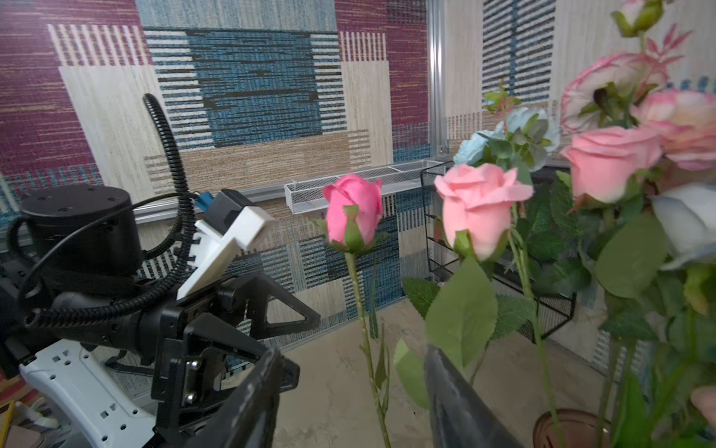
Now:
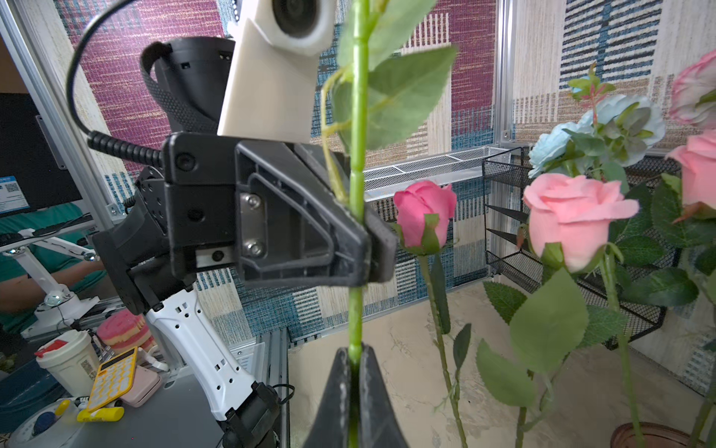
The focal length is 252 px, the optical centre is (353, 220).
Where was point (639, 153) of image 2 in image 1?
[542, 160]
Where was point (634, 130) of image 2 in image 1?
[536, 138]
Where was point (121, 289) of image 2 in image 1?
moved
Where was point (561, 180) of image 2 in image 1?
[467, 169]
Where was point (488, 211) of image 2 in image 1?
[430, 221]
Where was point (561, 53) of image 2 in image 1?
[481, 78]
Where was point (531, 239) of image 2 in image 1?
[445, 230]
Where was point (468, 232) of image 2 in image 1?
[412, 242]
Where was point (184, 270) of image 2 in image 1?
moved
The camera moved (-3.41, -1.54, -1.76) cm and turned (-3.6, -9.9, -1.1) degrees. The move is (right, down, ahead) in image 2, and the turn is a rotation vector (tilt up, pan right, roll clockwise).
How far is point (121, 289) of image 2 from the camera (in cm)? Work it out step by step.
Match in image 1: it moved, so can't triangulate
Depth ≈ 35.3 cm
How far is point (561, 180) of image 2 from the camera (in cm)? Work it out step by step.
Match in image 1: (467, 169)
Lens distortion: small
With the camera's turn undone = (467, 169) rotated by (3.6, 9.9, 1.1) degrees = (528, 149)
Shift in x = 528 − 561 = -33 px
Pixels from centre = 528 − 353 = 175 px
Depth = (focal length × move right − pixels from centre × move ahead) ÷ shift = (252 × (-3.41) − 175 × (-1.76)) ÷ (-33) = (-859.32 − (-308)) ÷ (-33) = -551.32 ÷ (-33) = 16.7 cm
